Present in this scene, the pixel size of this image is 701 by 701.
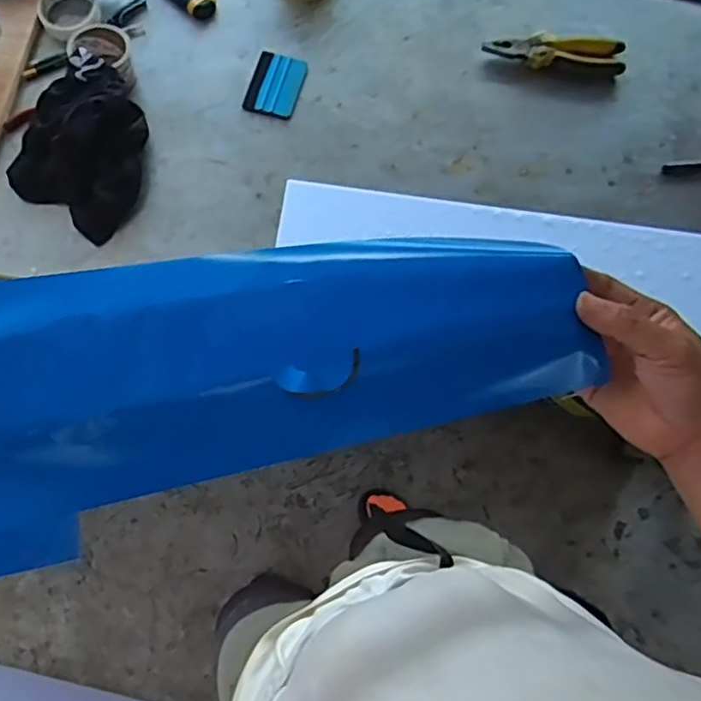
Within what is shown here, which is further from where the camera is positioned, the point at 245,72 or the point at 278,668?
the point at 245,72

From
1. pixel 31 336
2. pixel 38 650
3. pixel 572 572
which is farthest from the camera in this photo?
pixel 572 572

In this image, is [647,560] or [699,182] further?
[647,560]

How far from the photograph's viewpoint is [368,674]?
39.5 centimetres

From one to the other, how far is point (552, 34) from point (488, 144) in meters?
0.18

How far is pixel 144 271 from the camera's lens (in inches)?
15.22

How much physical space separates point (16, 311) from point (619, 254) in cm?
74.2

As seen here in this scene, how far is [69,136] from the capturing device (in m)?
0.77

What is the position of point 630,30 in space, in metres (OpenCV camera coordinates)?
(0.383, -0.450, 0.958)

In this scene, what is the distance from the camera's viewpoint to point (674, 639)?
146.5 cm

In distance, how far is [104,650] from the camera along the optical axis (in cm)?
135.5

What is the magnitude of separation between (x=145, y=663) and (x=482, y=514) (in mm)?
818

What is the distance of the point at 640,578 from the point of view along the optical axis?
1.51 metres

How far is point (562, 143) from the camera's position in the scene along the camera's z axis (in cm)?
90.6

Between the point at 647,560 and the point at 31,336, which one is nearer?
the point at 31,336

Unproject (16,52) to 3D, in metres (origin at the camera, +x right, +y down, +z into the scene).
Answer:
(-0.475, -0.424, 0.847)

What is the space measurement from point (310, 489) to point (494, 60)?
0.97 metres

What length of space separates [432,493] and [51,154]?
109.7cm

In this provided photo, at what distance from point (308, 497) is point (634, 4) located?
1.10 m

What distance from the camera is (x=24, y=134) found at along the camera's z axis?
833 millimetres

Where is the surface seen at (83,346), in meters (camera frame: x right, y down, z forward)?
(-0.161, -0.003, 0.366)

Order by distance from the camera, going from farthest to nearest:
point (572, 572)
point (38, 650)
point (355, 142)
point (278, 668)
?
point (572, 572)
point (38, 650)
point (355, 142)
point (278, 668)

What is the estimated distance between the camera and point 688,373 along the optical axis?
1.444 ft
